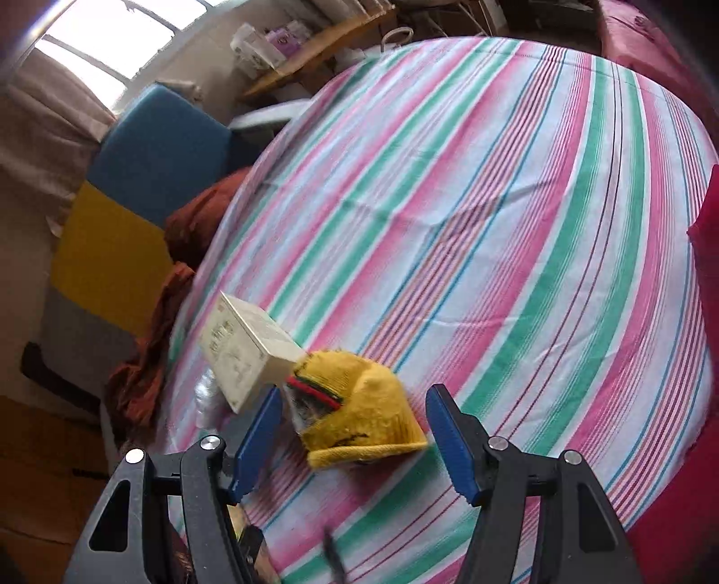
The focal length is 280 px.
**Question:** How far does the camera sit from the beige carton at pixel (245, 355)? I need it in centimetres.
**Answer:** 17.5cm

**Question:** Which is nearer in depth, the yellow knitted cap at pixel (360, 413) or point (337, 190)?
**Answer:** the yellow knitted cap at pixel (360, 413)

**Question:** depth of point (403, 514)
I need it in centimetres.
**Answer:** 13.2cm

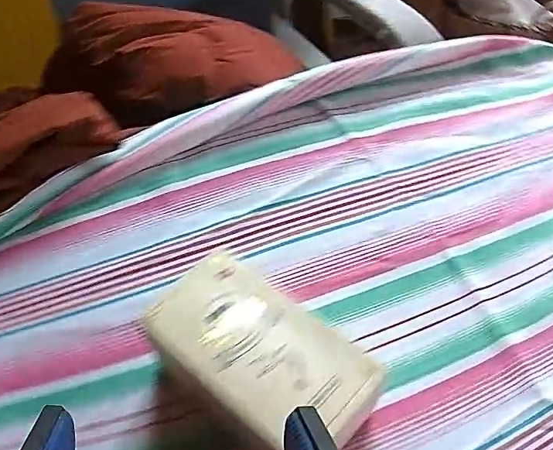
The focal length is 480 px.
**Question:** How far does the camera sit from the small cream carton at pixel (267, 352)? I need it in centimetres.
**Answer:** 18.1cm

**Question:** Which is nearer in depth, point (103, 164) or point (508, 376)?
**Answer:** point (508, 376)

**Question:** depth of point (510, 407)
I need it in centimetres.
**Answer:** 20.7cm

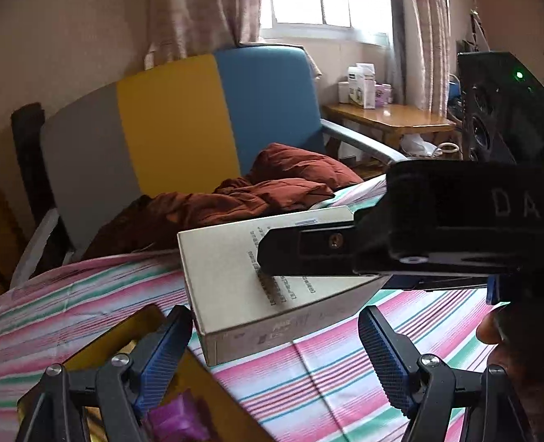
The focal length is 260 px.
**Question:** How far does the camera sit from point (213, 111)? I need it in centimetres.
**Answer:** 83.7cm

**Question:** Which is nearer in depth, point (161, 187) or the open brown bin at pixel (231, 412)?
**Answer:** the open brown bin at pixel (231, 412)

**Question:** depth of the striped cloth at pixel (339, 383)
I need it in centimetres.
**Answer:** 21.3cm

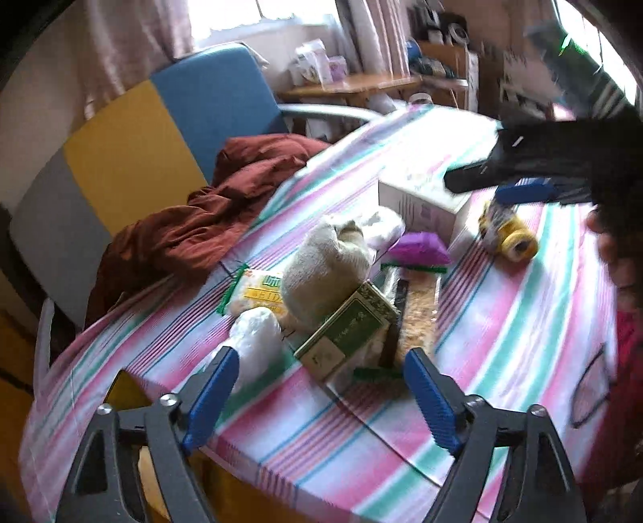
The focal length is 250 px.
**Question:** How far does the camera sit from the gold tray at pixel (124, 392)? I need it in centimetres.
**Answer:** 15.7cm

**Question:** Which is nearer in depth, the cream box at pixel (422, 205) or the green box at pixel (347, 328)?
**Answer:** the green box

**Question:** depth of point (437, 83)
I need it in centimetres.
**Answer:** 107.8cm

